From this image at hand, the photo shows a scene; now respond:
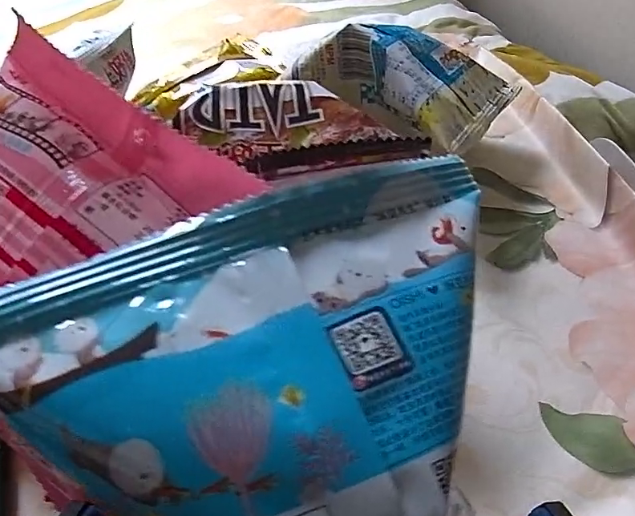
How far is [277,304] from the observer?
0.302 ft

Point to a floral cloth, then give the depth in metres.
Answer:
[618, 302], 0.207 metres

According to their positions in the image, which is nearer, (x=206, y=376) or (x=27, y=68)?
(x=206, y=376)

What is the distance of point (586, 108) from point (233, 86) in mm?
530

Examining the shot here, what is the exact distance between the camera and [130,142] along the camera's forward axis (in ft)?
0.420

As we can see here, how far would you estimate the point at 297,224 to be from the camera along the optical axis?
0.100m

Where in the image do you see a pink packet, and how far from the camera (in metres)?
(57, 198), 0.117 metres

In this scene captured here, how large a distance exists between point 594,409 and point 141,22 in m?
1.088

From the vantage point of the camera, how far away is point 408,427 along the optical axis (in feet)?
0.278

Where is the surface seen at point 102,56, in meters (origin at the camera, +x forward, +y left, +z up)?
(0.221, 0.106, 0.108)

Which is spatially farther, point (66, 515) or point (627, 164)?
point (627, 164)

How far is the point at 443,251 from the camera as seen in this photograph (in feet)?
0.342

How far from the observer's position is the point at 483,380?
0.184 meters

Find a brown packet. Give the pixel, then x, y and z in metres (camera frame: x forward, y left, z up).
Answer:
(265, 126), at (0.174, 0.018, 0.048)

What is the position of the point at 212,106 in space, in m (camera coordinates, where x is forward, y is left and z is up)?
(0.177, 0.038, 0.058)

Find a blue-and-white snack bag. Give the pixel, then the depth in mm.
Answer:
(249,414), 81 mm

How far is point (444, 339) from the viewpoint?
9.4 centimetres

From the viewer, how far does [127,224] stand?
120 mm

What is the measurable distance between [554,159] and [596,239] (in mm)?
67

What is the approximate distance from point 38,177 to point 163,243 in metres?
0.054

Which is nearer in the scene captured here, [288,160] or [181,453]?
[181,453]
